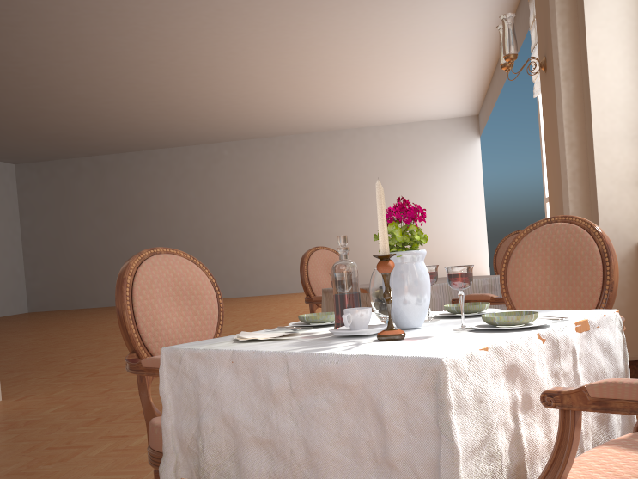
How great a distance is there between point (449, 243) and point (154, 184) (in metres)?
7.77

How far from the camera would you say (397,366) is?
1.30 metres

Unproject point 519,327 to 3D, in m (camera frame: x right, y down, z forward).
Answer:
(0.40, 0.17, 1.51)

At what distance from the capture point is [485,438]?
132 centimetres

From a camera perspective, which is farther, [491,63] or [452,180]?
[452,180]

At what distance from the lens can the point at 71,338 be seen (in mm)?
10638

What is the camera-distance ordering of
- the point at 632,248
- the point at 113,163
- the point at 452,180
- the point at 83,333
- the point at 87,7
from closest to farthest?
the point at 632,248 < the point at 87,7 < the point at 83,333 < the point at 452,180 < the point at 113,163

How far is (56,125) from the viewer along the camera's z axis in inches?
624

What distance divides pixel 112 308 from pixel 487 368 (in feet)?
61.1

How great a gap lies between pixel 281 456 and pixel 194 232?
18.6 m

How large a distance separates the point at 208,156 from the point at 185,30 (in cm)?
958

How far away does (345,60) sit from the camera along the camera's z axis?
41.1 ft

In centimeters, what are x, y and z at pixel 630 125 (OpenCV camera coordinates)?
(174, -63, 432)

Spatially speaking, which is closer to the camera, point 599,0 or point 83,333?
point 599,0

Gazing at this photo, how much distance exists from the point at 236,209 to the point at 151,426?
1766 centimetres

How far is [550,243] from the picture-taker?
2.47 m

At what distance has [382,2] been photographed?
9790 millimetres

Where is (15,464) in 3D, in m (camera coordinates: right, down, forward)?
(-1.43, 1.06, 3.51)

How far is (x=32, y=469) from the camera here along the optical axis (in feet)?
11.1

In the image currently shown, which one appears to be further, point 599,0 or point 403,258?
point 599,0

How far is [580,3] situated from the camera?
14.5 feet

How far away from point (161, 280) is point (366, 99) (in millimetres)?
13818

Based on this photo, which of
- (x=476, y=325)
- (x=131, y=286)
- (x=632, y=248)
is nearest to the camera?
(x=476, y=325)
